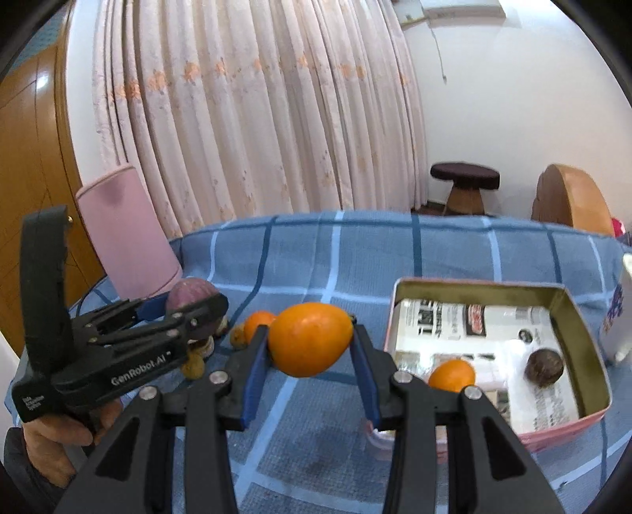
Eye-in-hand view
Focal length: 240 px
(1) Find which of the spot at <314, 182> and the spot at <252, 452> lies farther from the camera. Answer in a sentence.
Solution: Ranking the spot at <314, 182> and the spot at <252, 452> by depth, the farther comes out as the spot at <314, 182>.
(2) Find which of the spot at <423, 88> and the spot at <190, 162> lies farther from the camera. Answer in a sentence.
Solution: Ranking the spot at <423, 88> and the spot at <190, 162> by depth, the farther comes out as the spot at <423, 88>.
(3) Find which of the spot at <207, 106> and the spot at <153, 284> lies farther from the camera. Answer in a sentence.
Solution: Ranking the spot at <207, 106> and the spot at <153, 284> by depth, the farther comes out as the spot at <207, 106>.
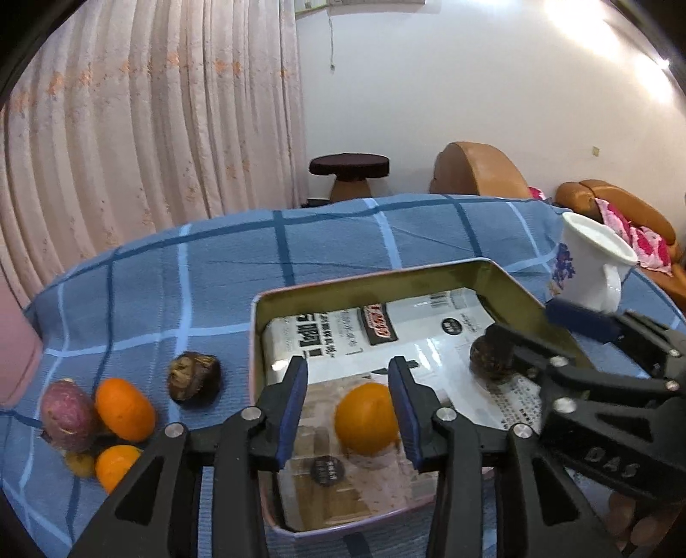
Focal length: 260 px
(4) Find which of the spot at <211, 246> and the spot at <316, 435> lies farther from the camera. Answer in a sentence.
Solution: Ranking the spot at <211, 246> and the spot at <316, 435> by depth, the farther comes out as the spot at <211, 246>.
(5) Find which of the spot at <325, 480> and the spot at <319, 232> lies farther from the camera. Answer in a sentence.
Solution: Ranking the spot at <325, 480> and the spot at <319, 232> by depth, the farther comes out as the spot at <319, 232>.
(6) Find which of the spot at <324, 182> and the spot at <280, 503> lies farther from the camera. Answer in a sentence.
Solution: Ranking the spot at <324, 182> and the spot at <280, 503> by depth, the farther comes out as the spot at <324, 182>.
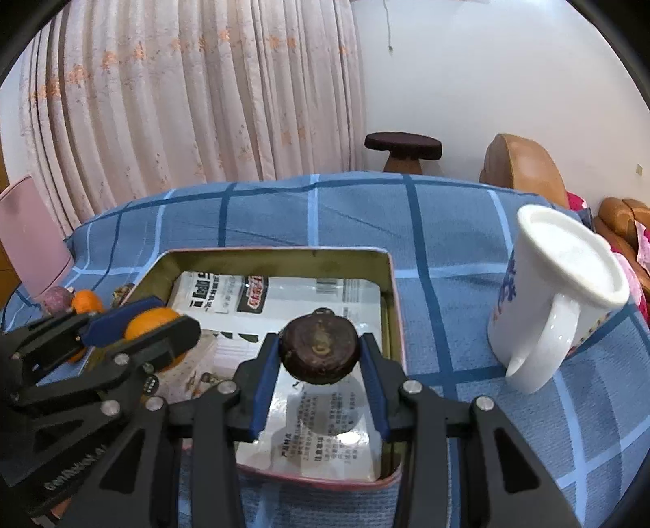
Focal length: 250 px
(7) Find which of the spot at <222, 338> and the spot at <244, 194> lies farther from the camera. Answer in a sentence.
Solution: Ranking the spot at <222, 338> and the spot at <244, 194> by depth, the farther comes out as the spot at <244, 194>.
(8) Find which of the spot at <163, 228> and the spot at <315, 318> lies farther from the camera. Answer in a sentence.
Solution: Ranking the spot at <163, 228> and the spot at <315, 318> by depth, the farther comes out as the spot at <163, 228>.
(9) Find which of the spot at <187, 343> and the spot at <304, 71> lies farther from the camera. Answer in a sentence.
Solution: Ranking the spot at <187, 343> and the spot at <304, 71> by depth, the farther comes out as the spot at <304, 71>.
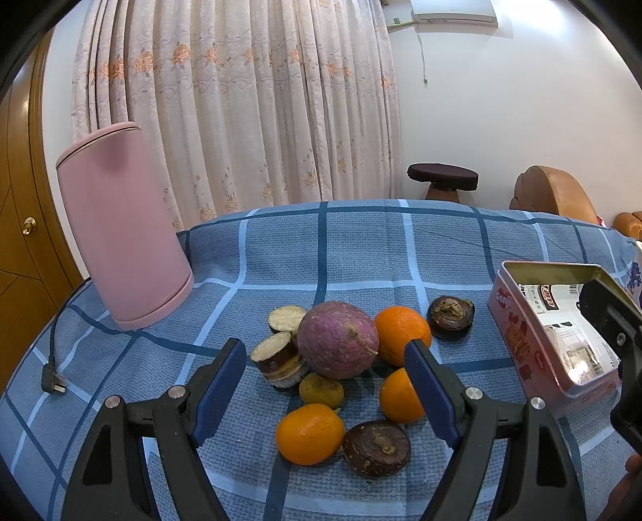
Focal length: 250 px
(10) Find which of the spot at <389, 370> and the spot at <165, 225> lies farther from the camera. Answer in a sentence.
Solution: Ranking the spot at <389, 370> and the spot at <165, 225> by depth, the farther comes out as the spot at <165, 225>.
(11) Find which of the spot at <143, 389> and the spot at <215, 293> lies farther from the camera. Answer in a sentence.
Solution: Ranking the spot at <143, 389> and the spot at <215, 293> by depth, the farther comes out as the spot at <215, 293>.
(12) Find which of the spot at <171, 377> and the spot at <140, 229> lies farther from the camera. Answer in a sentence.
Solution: Ranking the spot at <171, 377> and the spot at <140, 229> by depth, the farther comes out as the spot at <140, 229>.
